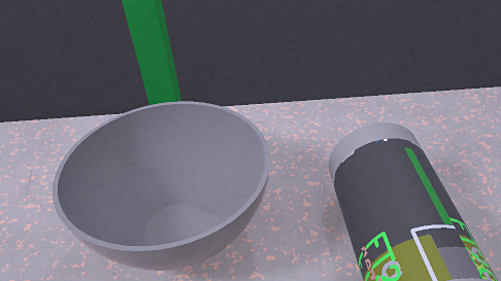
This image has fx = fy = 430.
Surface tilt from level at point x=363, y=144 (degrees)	27 deg
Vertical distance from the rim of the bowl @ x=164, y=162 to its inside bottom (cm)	5.8 centimetres
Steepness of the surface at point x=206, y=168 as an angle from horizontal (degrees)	54 deg
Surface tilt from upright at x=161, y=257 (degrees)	11 deg
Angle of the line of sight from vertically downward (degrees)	50 deg
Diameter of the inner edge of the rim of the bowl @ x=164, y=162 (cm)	11.1 centimetres
